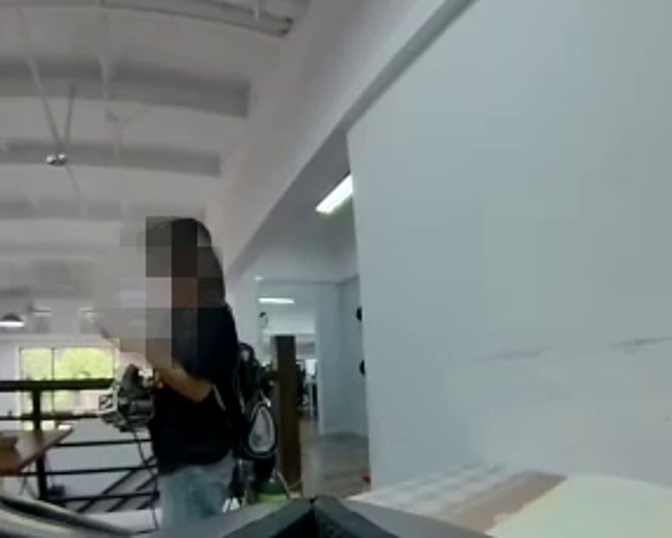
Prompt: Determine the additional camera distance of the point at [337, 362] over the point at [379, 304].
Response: About 3.81 meters.

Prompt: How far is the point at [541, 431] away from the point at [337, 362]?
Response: About 4.60 meters.

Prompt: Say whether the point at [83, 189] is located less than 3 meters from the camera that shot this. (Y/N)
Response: N.

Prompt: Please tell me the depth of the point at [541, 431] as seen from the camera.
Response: About 0.71 meters.

